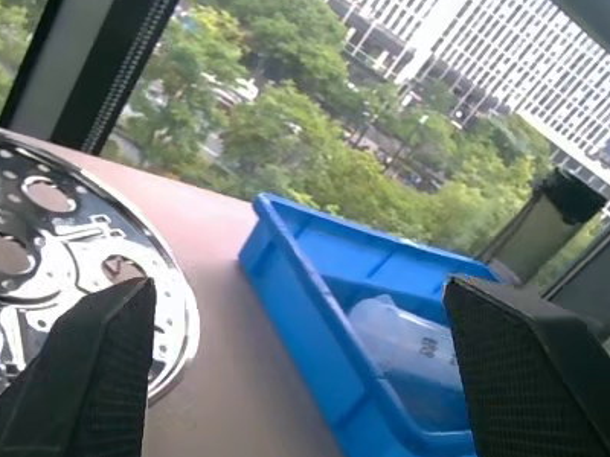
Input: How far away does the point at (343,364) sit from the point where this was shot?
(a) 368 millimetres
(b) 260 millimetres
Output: (a)
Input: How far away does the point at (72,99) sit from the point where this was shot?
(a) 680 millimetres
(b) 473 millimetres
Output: (a)
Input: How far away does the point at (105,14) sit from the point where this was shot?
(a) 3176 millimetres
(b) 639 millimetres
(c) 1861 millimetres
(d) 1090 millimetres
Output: (b)
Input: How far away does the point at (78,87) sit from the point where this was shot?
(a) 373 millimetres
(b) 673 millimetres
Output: (b)
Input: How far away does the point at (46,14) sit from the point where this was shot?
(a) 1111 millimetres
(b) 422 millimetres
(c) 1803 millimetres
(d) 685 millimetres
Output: (d)
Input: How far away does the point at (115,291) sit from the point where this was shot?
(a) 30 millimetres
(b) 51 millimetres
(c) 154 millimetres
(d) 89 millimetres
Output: (d)
